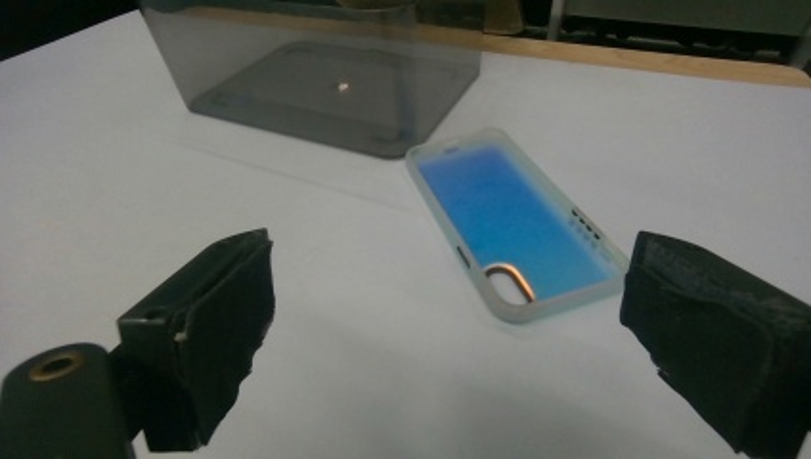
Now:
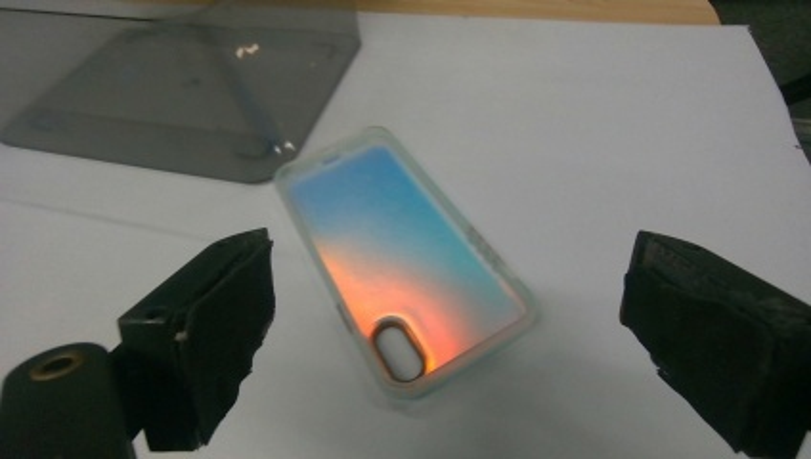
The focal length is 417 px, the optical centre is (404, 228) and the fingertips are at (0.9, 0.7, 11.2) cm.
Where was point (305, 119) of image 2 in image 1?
[431, 119]
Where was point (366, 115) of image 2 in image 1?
[484, 121]
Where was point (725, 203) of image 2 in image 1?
out of view
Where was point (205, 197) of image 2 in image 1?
[346, 164]
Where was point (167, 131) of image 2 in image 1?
[317, 115]
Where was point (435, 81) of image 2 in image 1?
[544, 104]
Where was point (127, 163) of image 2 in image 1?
[285, 133]
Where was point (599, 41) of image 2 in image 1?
[694, 90]
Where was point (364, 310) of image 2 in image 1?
[478, 255]
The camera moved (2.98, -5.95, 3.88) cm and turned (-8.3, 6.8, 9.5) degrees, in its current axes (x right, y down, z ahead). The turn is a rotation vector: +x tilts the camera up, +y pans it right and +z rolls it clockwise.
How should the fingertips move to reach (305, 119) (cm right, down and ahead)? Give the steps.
In image 1: (431, 119)
Lens distortion: small
Corrected for the turn = (431, 119) rotated by (8.3, -6.8, -9.5) degrees = (357, 52)
Shift in y = 52 - 119 = -67 px
Pixels from centre = 52 - 228 = -176 px
Depth = (focal length · move down - pixels from centre · move ahead) / shift = (417 · (-5.95) - (-176) · 3.88) / (-67) = (-2481.15 - (-682.88)) / (-67) = -1798.27 / (-67) = 26.8 cm
Right of the camera = (x - centre x) · depth / focal length = (305 - 404) · 26.8 / 417 = -6.4 cm
Down from the camera = (y - centre y) · depth / focal length = (119 - 228) · 26.8 / 417 = -7.0 cm
Offset = (right, down, depth) - fingertips = (-6.4, -7.0, 26.8) - (0.9, 0.7, 11.2) = (-7.3, -7.7, 15.6) cm
Is that point where the fingertips would close? no
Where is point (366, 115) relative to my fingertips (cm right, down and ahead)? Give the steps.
In image 1: (484, 121)
Lens distortion: small
Corrected for the turn = (484, 121) rotated by (8.3, -6.8, -9.5) degrees = (412, 47)
Shift in y = 47 - 115 = -68 px
Pixels from centre = 47 - 228 = -181 px
Depth = (focal length · move down - pixels from centre · move ahead) / shift = (417 · (-5.95) - (-181) · 3.88) / (-68) = (-2481.15 - (-702.28)) / (-68) = -1778.87 / (-68) = 26.2 cm
Right of the camera = (x - centre x) · depth / focal length = (366 - 404) · 26.2 / 417 = -2.4 cm
Down from the camera = (y - centre y) · depth / focal length = (115 - 228) · 26.2 / 417 = -7.1 cm
Offset = (right, down, depth) - fingertips = (-2.4, -7.1, 26.2) - (0.9, 0.7, 11.2) = (-3.3, -7.8, 15.0) cm
Is that point where the fingertips would close? no
